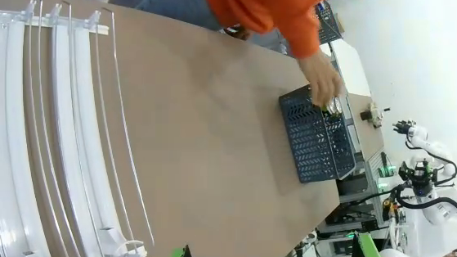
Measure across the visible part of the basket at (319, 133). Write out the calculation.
Actual span: about 27.4 cm
Edge pixels: (305, 86), (330, 179)
Span in pixels = sqrt((330 - 305)^2 + (179 - 86)^2) = 96 px
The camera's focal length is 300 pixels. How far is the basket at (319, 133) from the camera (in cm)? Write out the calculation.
Depth = focal length * actual span / span in pixels = 300 * 27.4 / 96 = 85.6 cm
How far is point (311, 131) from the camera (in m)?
0.834
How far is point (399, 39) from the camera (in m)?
3.592
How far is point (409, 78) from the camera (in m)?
3.603
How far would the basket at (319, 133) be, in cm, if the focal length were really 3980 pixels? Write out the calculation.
Depth = focal length * actual span / span in pixels = 3980 * 27.4 / 96 = 1136.0 cm
